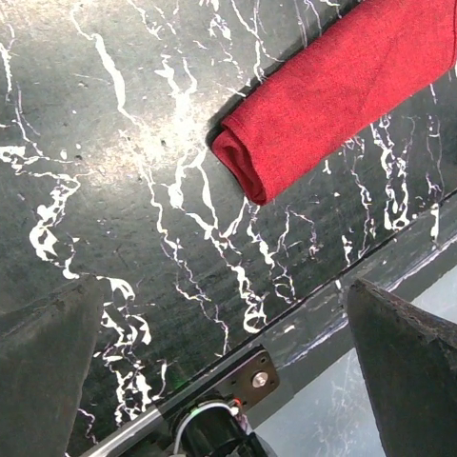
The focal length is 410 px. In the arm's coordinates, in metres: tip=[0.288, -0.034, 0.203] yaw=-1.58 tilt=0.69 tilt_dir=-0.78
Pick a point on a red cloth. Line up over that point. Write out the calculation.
Red cloth: pixel (387, 49)
Where the gripper would land: (96, 168)
Gap right in the image ~ 0.240 m
Gap up in the image ~ 0.082 m
Image right, in the arm's axes = (cos(yaw), sin(yaw)) = (cos(-1.58), sin(-1.58)) = (-0.009, -1.000)
Image up, in the arm's axes = (-sin(yaw), cos(yaw)) = (1.000, -0.009)
Move = gap right * image right + gap up * image up = 0.240 * (-0.009, -1.000) + 0.082 * (1.000, -0.009) = (0.080, -0.241) m
Goal = tip + move = (0.288, -0.034) + (0.080, -0.241) = (0.368, -0.275) m
Length of the move = sqrt(0.080**2 + (-0.241)**2) = 0.254 m
Lined up already (within 0.02 m)? 0.254 >= 0.02, so no
